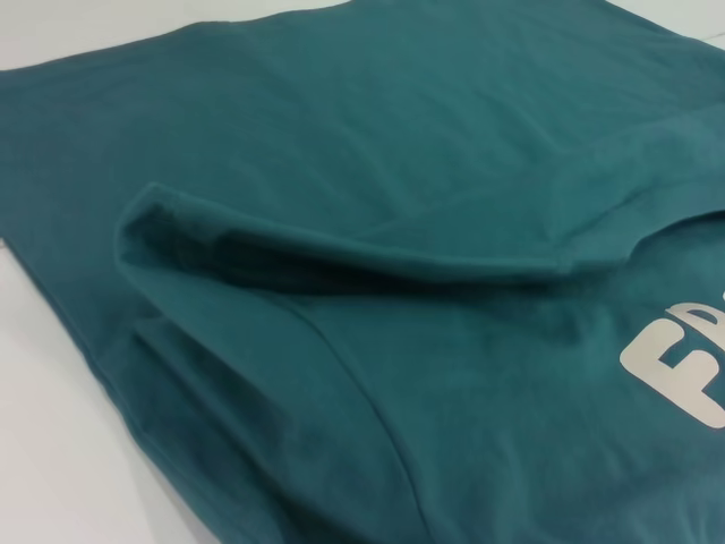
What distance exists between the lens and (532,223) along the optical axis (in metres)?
0.350

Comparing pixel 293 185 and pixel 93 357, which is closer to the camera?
pixel 93 357

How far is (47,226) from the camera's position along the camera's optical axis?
0.312m

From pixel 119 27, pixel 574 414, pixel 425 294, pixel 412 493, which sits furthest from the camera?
pixel 119 27

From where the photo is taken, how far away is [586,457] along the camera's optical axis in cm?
23.6

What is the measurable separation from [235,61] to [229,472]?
0.296 m

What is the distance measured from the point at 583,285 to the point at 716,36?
0.386 m

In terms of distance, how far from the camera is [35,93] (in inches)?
15.34

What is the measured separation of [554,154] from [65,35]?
0.314m

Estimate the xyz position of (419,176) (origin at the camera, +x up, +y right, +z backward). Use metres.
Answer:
(0.054, 0.035, -0.372)

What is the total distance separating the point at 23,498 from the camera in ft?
0.725

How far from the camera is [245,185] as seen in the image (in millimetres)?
351

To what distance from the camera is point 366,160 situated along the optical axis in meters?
0.378

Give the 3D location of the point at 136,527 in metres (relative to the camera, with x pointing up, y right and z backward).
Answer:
(-0.079, -0.068, -0.218)

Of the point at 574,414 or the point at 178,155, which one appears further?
the point at 178,155

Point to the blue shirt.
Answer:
[340, 340]

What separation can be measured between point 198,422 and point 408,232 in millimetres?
141

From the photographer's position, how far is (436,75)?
46.1 centimetres
